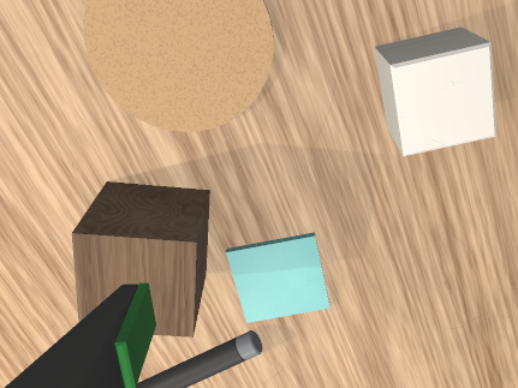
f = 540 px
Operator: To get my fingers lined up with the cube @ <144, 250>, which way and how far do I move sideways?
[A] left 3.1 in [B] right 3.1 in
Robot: [A] left 3.1 in
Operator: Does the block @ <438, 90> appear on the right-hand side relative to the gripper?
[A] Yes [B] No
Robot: [A] Yes
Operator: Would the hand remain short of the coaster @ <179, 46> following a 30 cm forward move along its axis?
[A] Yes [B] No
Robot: [B] No
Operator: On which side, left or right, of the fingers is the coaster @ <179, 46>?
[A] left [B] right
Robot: [A] left
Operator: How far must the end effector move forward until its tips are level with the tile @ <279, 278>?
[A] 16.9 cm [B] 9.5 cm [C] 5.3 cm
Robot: [A] 16.9 cm
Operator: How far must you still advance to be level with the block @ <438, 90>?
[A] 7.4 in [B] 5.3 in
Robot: [B] 5.3 in
